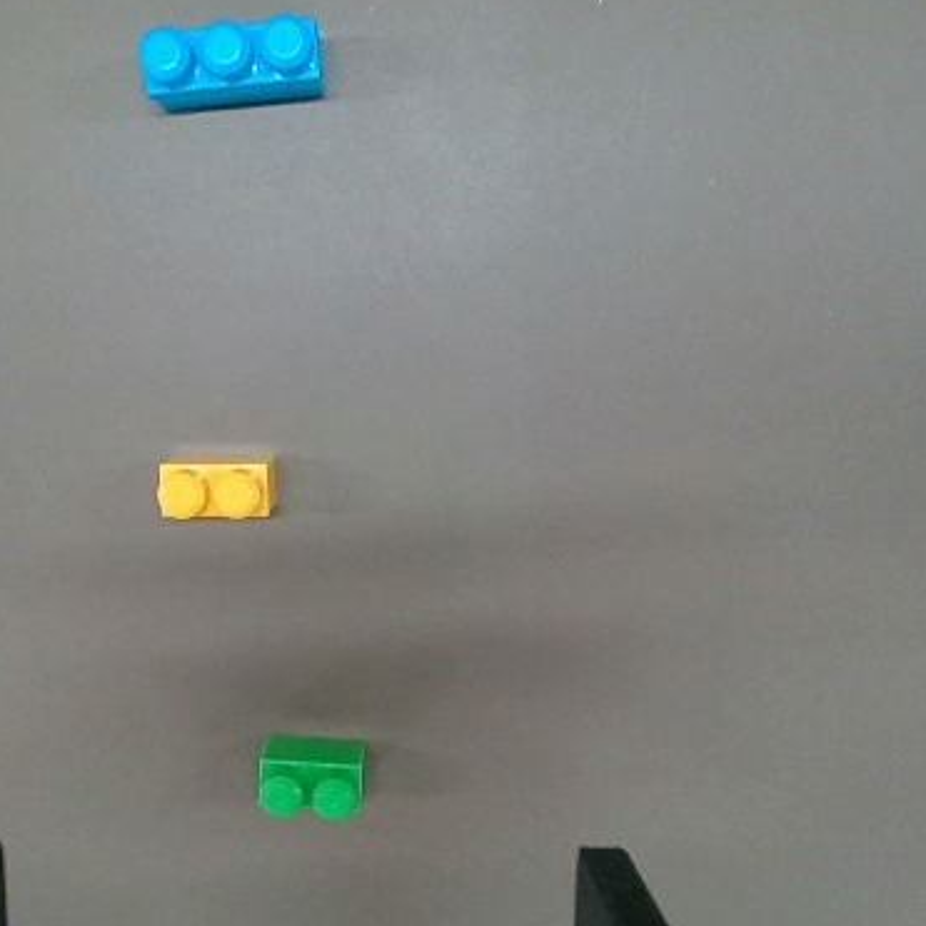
### Do I correct left or right to get aligned with the yellow block at pixel (x=195, y=487)?
left

### Quick sanity check: is the green brick at pixel (x=308, y=770) closer than 20 cm to the end effector tips?
no

### How much further along its pointing direction must the tool tip go to reach the level of the yellow block at pixel (x=195, y=487)? A rough figure will do.
around 39 cm

### up or down, end-effector frame, gripper line to the yellow block at pixel (x=195, y=487), how far
A rough figure will do.
4 cm up

